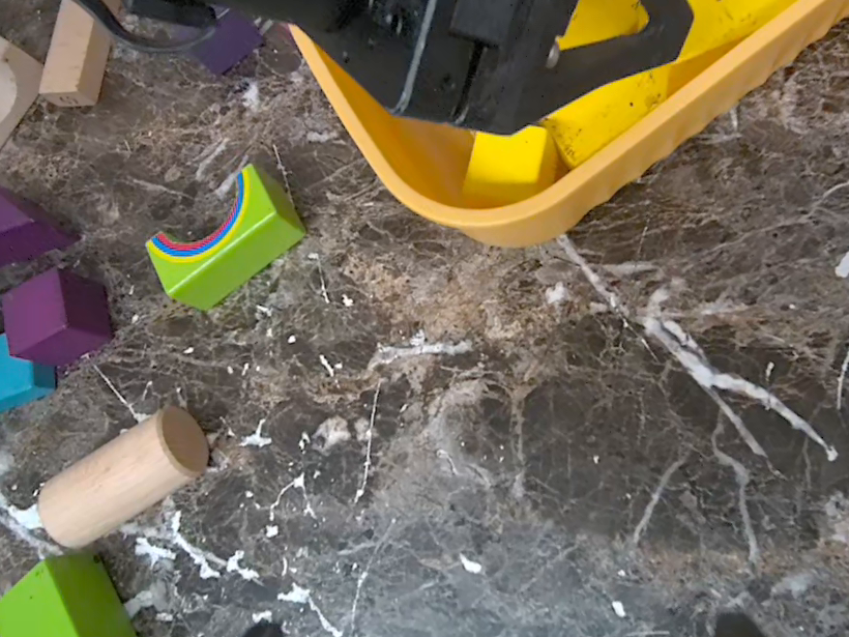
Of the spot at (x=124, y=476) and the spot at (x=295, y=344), the spot at (x=124, y=476) is higher.
